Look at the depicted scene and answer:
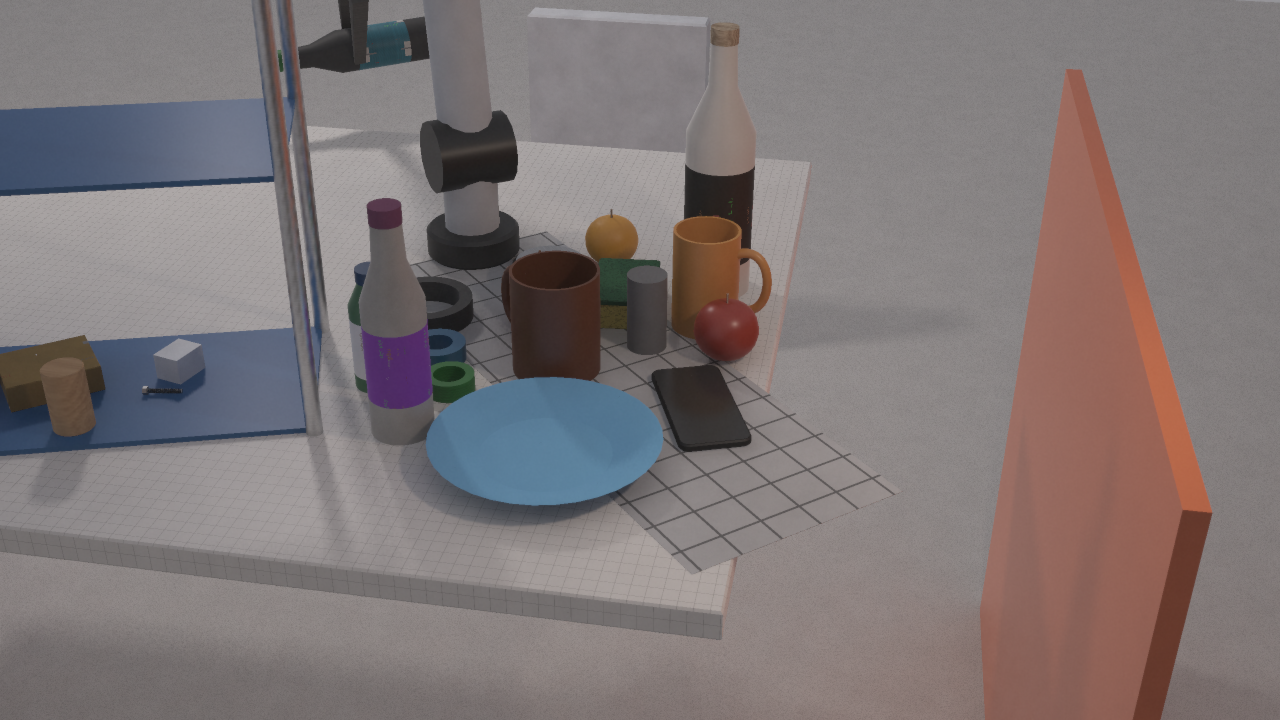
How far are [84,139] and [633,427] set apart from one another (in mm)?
566

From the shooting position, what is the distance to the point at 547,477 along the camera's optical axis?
1280 mm

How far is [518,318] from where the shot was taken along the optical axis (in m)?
1.40

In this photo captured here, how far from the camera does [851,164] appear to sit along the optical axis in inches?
156.25

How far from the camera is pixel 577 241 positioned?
5.678 feet

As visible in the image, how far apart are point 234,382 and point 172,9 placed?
4270mm

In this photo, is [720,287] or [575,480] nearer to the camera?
[575,480]

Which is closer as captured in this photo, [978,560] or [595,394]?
[595,394]

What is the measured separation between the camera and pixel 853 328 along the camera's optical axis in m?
3.13

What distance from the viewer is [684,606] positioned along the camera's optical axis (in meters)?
1.13

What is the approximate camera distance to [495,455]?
4.300 ft

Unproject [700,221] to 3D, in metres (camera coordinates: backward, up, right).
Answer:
(-1.521, 0.148, 0.065)

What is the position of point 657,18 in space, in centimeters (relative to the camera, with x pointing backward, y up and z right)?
(-268.9, 64.5, 3.3)

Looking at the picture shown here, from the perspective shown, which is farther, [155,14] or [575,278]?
[155,14]

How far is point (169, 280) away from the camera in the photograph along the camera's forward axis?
1.63 m

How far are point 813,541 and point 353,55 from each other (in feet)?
3.65

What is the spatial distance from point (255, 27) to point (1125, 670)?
2.853ft
